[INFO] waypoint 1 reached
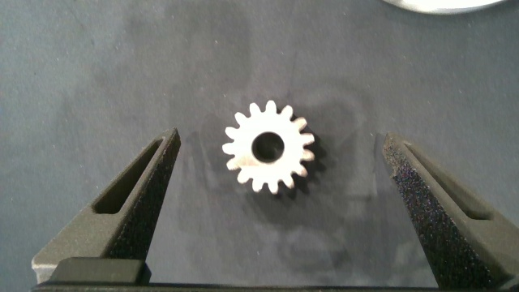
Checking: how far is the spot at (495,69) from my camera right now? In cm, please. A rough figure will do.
14 centimetres
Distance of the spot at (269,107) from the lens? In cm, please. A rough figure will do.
12 centimetres
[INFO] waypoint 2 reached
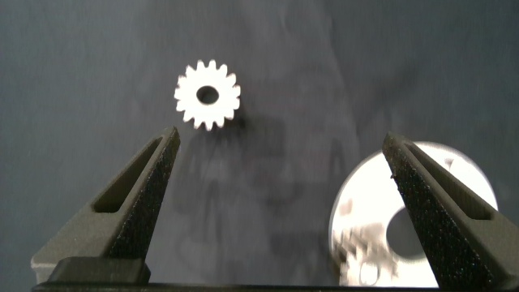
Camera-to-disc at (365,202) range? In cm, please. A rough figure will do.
20 centimetres
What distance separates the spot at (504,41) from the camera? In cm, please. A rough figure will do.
21 centimetres
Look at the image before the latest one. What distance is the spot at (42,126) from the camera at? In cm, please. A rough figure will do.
15 centimetres
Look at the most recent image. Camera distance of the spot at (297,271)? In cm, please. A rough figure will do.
21 centimetres
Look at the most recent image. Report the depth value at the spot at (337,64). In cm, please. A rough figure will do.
20 centimetres
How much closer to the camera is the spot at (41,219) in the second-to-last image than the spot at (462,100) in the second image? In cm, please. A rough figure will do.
5 centimetres
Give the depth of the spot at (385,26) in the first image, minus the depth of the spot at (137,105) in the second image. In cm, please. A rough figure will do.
-5 centimetres
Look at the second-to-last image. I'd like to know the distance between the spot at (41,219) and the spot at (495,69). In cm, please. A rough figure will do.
27 centimetres
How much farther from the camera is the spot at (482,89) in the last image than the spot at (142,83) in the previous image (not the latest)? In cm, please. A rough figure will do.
6 centimetres
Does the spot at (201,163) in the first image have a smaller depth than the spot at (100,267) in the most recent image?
No
